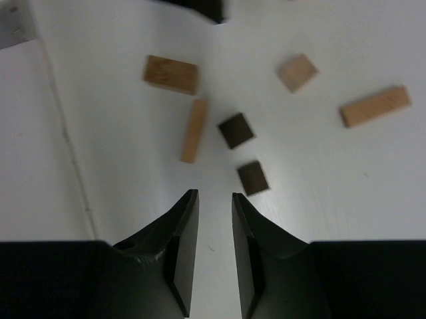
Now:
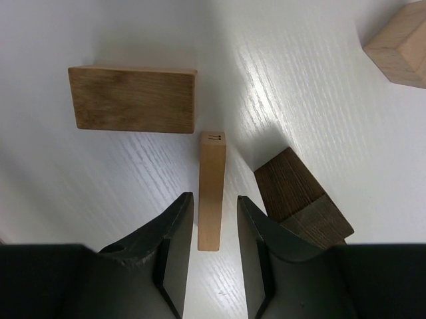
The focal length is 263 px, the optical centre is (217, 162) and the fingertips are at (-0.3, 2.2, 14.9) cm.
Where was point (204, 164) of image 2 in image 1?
[193, 115]
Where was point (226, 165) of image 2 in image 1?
[204, 117]
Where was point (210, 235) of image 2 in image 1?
[189, 152]
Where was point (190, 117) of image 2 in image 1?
[192, 83]
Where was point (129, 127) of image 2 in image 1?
[165, 82]
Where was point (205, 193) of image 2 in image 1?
[191, 130]
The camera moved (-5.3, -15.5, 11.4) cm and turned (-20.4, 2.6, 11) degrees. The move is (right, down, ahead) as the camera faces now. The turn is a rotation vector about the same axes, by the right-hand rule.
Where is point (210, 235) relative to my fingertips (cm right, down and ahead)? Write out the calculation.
Same point in image 1: (189, 152)
Lens distortion: small
Without the rotation = (189, 152) rotated by (20.4, -2.6, -11) degrees = (163, 60)
Parallax in y = 60 - 235 = -175 px
Pixels from centre = 60 - 162 = -102 px
Depth = (focal length * move down - pixels from centre * move ahead) / parallax = (263 * (-15.5) - (-102) * 11.4) / (-175) = (-4076.5 - (-1162.8)) / (-175) = -2913.7 / (-175) = 16.6 cm
Right of the camera = (x - centre x) * depth / focal length = (210 - 217) * 16.6 / 263 = -0.4 cm
Down from the camera = (y - centre y) * depth / focal length = (235 - 162) * 16.6 / 263 = 4.6 cm
From the fingertips = (right, down, depth) - fingertips = (-0.4, 4.6, 16.6) - (-0.3, 2.2, 14.9) = (-0.1, 2.4, 1.7) cm
Is that point where the fingertips would close? no
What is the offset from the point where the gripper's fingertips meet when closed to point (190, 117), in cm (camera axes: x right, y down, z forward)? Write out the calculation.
Same point in image 1: (192, 83)
Lens distortion: small
Without the rotation = (192, 83) rotated by (20.4, -2.6, -11) degrees = (146, -28)
Parallax in y = -28 - 117 = -145 px
Pixels from centre = -28 - 162 = -190 px
Depth = (focal length * move down - pixels from centre * move ahead) / parallax = (263 * (-15.5) - (-190) * 11.4) / (-145) = (-4076.5 - (-2166)) / (-145) = -1910.5 / (-145) = 13.2 cm
Right of the camera = (x - centre x) * depth / focal length = (190 - 217) * 13.2 / 263 = -1.4 cm
Down from the camera = (y - centre y) * depth / focal length = (117 - 162) * 13.2 / 263 = -2.3 cm
From the fingertips = (right, down, depth) - fingertips = (-1.4, -2.3, 13.2) - (-0.3, 2.2, 14.9) = (-1.1, -4.5, -1.7) cm
Is that point where the fingertips would close? no
